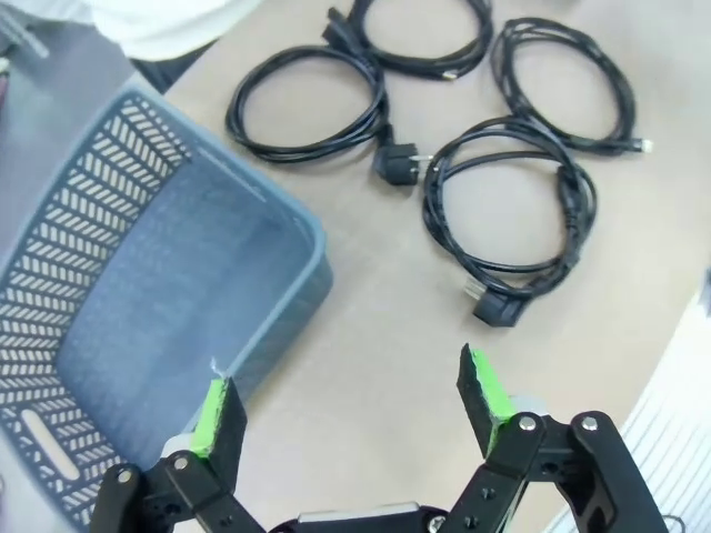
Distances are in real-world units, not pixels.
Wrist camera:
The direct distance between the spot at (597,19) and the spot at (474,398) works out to 51.9 cm.
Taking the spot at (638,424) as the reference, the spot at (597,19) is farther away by 6.5 cm.
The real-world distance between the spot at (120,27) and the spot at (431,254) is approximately 46.8 cm.
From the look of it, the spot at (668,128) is 34.6 cm from the camera.
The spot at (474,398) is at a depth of 12.1 cm.
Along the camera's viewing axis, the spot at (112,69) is 147.2 cm out.
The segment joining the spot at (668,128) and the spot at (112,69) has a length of 203.6 cm.
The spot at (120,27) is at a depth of 37.7 cm.
